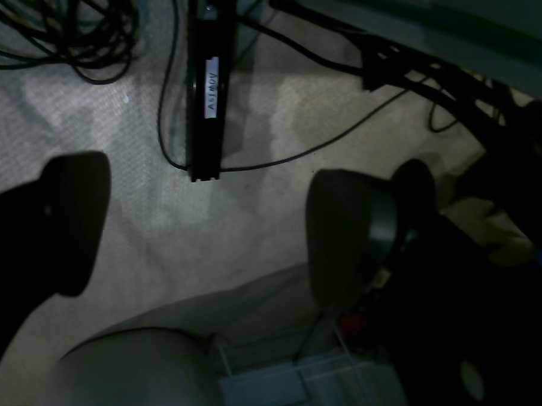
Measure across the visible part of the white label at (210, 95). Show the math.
Real span ≈ 10.8 cm
Opposite edges: (210, 118), (212, 56)
Apparent span = √((212 - 210)² + (118 - 56)²) = 62 px
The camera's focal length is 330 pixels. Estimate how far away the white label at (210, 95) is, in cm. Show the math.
Depth = focal length · real span / apparent span = 330 · 10.8 / 62 = 57.5 cm
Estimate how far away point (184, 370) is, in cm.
112.0
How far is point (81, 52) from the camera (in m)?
0.547
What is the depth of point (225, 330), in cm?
137.4
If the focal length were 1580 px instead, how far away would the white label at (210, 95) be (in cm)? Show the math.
Depth = focal length · real span / apparent span = 1580 · 10.8 / 62 = 275.2 cm
